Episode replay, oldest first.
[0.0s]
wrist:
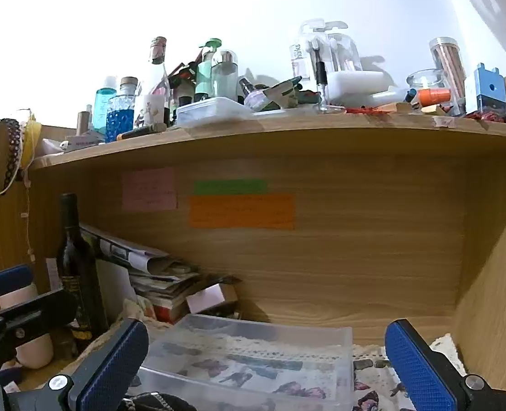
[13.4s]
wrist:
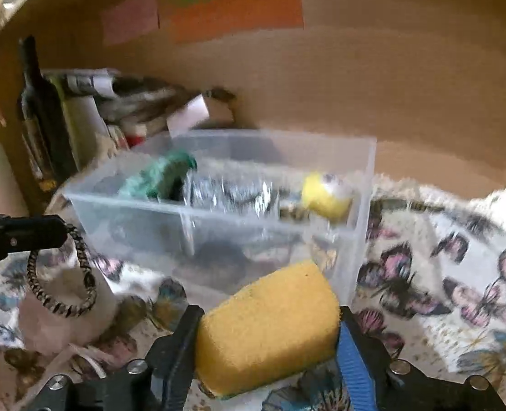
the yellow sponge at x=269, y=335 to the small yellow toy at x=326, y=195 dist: 6.8 inches
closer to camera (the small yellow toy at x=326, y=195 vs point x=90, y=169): the small yellow toy at x=326, y=195
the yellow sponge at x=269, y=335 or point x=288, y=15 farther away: point x=288, y=15
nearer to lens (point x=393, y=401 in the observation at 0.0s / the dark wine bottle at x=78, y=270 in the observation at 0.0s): point x=393, y=401 in the observation at 0.0s
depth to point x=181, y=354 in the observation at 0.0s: 15.1 inches
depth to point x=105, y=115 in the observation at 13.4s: 14.3 inches
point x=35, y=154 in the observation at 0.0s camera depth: 15.4 inches
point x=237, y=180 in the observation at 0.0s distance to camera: 20.5 inches
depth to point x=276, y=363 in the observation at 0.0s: 15.2 inches
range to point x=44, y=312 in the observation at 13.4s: 5.2 inches
